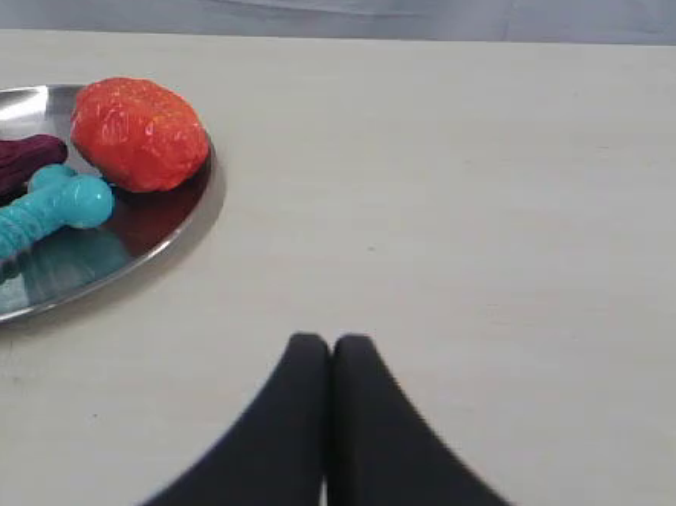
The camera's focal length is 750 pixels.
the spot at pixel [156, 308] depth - 15.6in
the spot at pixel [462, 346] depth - 14.8in
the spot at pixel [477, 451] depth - 13.0in
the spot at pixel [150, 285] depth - 16.1in
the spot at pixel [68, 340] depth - 14.8in
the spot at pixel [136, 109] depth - 18.1in
